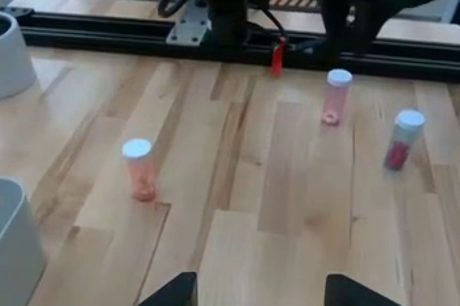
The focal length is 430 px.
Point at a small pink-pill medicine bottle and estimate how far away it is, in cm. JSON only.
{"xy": [339, 80], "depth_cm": 47.2}
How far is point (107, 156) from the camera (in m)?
0.474
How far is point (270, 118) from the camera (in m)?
0.518
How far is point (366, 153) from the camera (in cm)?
47.6
